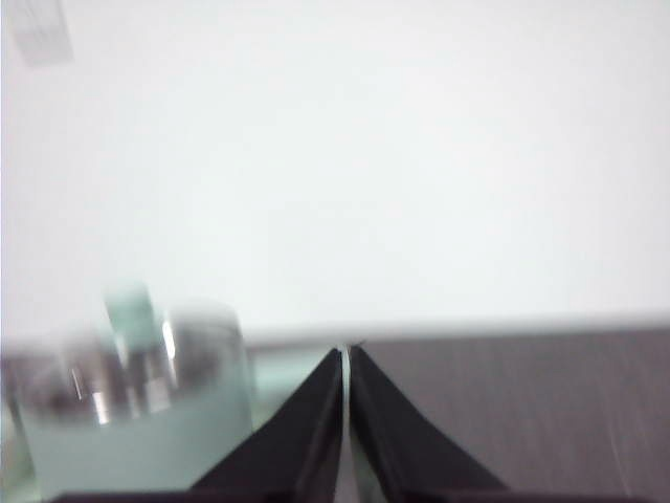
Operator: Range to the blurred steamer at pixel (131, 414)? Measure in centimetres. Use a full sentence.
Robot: Measured from the camera, the blurred steamer at pixel (131, 414) is 29.4 centimetres away.
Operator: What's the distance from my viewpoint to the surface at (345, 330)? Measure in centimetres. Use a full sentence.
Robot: Relative to the camera, the surface at (345, 330) sits at a depth of 77.9 centimetres.
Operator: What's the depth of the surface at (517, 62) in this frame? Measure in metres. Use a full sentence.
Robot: The depth of the surface at (517, 62) is 0.649 metres.
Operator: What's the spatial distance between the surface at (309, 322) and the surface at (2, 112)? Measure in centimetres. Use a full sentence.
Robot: The straight-line distance between the surface at (309, 322) and the surface at (2, 112) is 60.1 centimetres.
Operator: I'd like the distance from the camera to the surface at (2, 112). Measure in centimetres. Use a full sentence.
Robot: In camera coordinates, the surface at (2, 112) has a depth of 76.1 centimetres.
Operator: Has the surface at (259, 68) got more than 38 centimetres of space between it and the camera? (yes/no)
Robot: Yes
